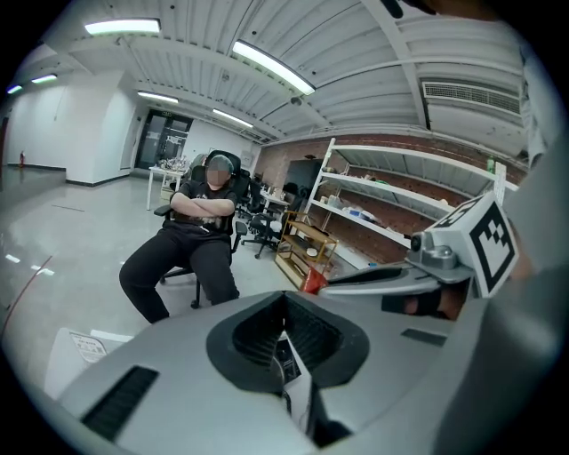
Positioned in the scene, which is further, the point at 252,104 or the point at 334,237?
the point at 252,104

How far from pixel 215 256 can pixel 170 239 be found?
285 millimetres

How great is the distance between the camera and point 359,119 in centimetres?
198.5

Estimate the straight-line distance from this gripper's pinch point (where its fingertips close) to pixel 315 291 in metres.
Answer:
0.032

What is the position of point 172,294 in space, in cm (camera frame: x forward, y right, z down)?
(82.0, -90.2, 55.4)

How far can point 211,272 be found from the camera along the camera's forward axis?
0.608m

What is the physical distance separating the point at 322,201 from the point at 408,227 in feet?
3.984

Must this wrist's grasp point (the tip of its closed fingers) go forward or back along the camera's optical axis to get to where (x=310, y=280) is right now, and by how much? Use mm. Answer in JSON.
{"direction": "forward", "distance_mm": 26}

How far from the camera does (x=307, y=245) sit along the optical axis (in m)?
1.705

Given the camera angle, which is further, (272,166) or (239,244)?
(272,166)

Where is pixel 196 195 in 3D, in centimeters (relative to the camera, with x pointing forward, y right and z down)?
(86.1, -64.1, -22.3)

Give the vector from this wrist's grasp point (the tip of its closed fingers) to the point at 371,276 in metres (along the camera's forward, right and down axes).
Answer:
(0.019, 0.090, 0.004)

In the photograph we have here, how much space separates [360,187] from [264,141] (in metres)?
4.546

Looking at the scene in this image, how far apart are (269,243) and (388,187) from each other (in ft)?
5.790

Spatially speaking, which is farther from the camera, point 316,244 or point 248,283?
point 316,244

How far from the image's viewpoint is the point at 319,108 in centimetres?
218.3

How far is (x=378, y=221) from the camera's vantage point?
1295 millimetres

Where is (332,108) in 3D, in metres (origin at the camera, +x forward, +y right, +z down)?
(2.024, 0.965, -2.310)

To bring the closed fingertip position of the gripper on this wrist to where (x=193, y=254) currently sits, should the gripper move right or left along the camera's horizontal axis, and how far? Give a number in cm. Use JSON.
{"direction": "left", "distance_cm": 53.3}

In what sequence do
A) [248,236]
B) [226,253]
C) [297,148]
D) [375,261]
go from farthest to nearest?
[297,148], [248,236], [375,261], [226,253]

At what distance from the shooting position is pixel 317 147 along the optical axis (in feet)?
9.199

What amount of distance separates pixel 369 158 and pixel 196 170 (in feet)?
6.735

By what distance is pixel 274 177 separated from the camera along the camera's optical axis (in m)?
4.134

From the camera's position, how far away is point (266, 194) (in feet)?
11.497

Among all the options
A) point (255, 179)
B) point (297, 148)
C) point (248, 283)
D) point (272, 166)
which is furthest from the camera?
point (272, 166)

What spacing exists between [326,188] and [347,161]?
632mm

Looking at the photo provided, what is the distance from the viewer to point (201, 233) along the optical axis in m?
0.745
